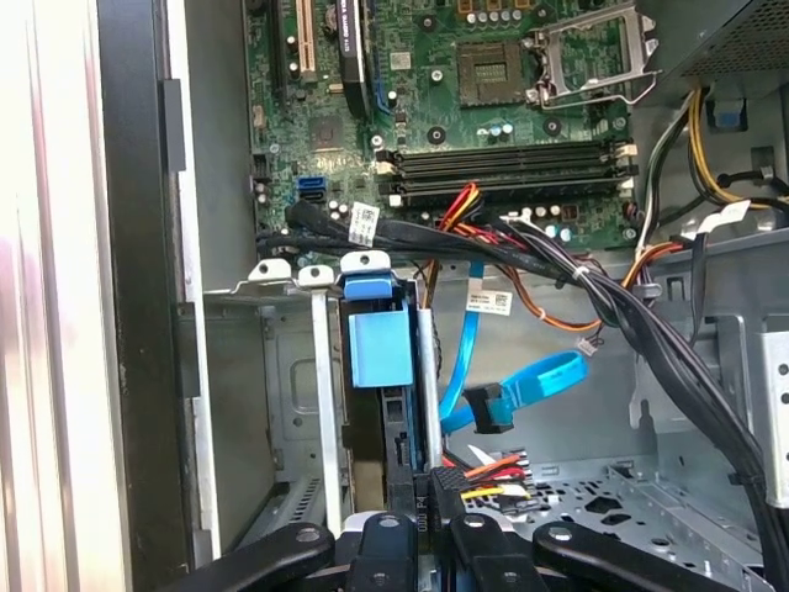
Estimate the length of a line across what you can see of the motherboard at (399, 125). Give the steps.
True size: about 24.4 cm
Opposite edges: (250, 125), (629, 125)
Size in pixels = 629 - 250 = 379 px
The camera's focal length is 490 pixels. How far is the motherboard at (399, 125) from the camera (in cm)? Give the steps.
Distance = focal length * true size / size in pixels = 490 * 24.4 / 379 = 31.5 cm
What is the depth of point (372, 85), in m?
0.29
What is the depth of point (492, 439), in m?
0.33
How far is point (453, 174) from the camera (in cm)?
30.6
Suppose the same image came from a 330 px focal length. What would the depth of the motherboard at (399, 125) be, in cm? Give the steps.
Distance = focal length * true size / size in pixels = 330 * 24.4 / 379 = 21.2 cm
